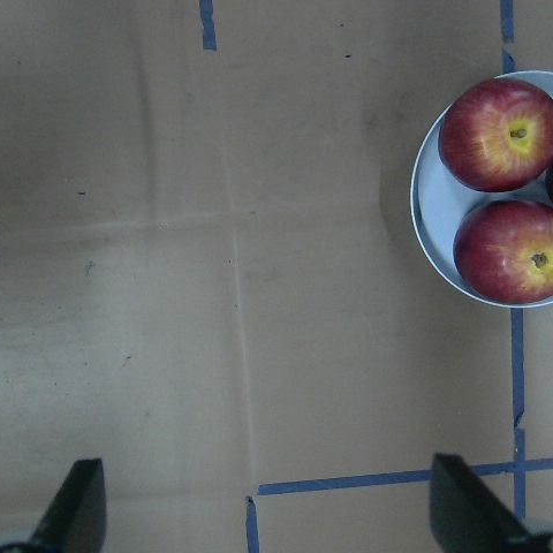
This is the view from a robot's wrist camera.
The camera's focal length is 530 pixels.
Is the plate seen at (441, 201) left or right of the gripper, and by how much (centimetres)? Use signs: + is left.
-16.2
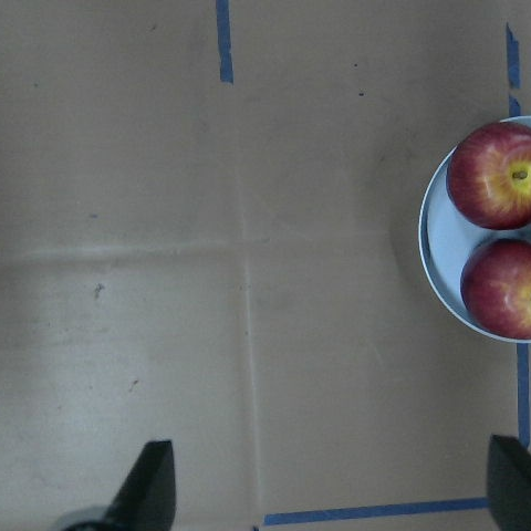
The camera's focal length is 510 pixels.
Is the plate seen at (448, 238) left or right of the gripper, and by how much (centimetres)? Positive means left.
-11.8
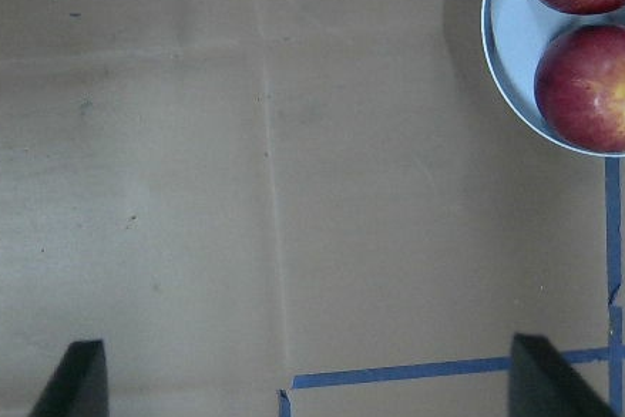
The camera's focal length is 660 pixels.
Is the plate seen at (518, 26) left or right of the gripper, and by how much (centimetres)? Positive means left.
-16.0
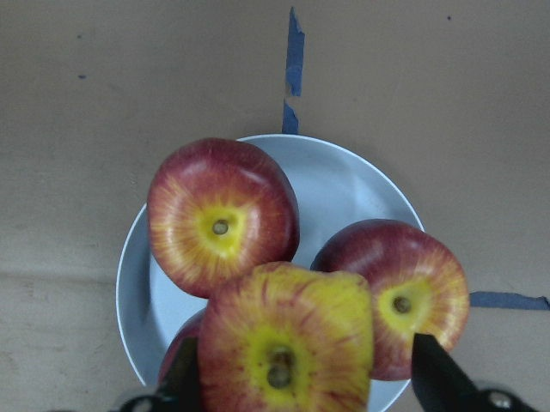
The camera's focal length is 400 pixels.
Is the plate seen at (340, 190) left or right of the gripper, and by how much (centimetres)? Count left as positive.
-2.8
